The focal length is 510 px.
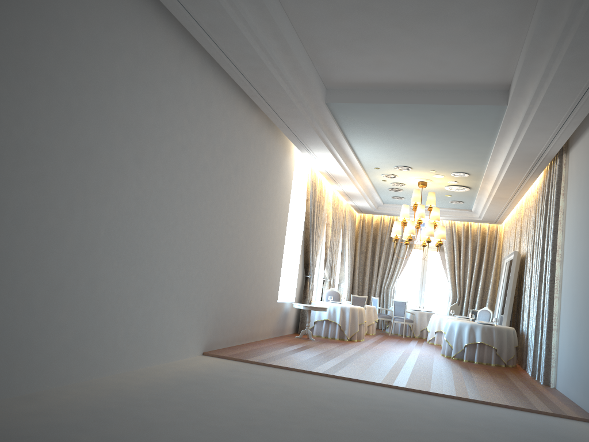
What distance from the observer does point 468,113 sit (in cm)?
840

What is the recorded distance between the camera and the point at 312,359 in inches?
332

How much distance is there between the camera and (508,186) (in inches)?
468

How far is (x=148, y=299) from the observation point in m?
6.21

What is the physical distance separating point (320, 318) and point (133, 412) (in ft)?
27.8

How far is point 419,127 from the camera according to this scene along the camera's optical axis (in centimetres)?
939

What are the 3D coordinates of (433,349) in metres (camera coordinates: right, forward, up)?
(3.52, 12.89, -3.25)

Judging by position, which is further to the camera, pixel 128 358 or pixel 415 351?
pixel 415 351

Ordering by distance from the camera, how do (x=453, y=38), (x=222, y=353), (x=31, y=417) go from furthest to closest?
(x=222, y=353) → (x=453, y=38) → (x=31, y=417)

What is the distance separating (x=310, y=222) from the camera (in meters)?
12.7

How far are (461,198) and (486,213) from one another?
42.2 inches

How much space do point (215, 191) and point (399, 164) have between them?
5.87 m

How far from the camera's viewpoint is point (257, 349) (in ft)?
29.1

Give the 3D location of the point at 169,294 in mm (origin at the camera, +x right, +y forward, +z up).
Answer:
(-1636, 6701, -963)

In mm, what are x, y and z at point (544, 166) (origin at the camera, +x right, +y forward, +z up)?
(4890, 9980, 1063)

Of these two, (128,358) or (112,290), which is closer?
(112,290)

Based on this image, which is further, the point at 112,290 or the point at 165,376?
the point at 165,376

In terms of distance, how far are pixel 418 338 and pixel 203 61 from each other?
1174cm

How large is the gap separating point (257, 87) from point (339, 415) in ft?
15.9

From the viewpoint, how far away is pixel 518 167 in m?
10.2

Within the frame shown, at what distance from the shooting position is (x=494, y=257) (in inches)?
682

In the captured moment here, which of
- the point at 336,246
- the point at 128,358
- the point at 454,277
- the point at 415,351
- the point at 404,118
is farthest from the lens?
the point at 454,277

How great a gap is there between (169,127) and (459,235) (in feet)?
45.4
